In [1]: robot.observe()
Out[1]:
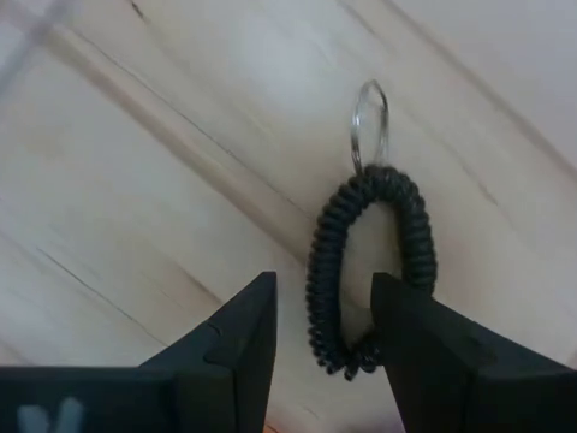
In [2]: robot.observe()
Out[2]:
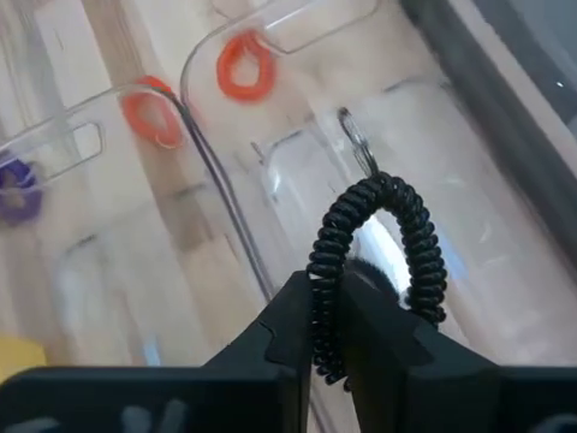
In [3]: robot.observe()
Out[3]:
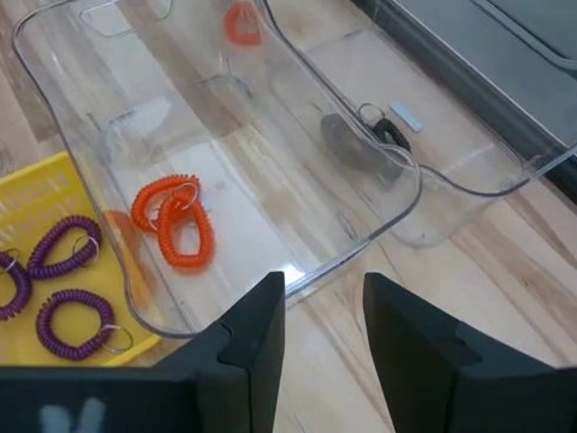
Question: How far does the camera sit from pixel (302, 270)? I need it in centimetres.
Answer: Looks like 29.8cm.

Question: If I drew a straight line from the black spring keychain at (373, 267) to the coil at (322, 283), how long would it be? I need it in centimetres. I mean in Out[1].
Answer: Best guess: 1.6cm.

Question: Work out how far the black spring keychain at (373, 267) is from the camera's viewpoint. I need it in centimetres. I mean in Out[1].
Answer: About 11.3cm.

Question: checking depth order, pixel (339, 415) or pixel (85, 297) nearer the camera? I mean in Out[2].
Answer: I'd say pixel (339, 415).

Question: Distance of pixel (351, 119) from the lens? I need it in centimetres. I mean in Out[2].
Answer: Maybe 27.3cm.

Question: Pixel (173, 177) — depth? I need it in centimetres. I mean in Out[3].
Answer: Maybe 32.1cm.

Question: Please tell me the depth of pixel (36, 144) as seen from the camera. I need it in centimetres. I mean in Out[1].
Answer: About 11.0cm from the camera.

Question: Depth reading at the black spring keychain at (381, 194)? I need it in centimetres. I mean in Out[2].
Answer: That's 9.8cm.

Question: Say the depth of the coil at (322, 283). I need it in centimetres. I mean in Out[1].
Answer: 10.9cm.

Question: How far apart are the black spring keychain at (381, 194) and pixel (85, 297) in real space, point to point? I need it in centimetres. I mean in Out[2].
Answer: Somewhere around 25.0cm.

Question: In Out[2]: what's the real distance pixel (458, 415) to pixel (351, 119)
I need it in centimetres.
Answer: 24.8cm

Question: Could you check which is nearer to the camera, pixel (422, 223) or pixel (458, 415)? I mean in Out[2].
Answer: Going with pixel (458, 415).

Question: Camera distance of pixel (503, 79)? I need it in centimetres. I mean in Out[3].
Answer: Looks like 37.5cm.

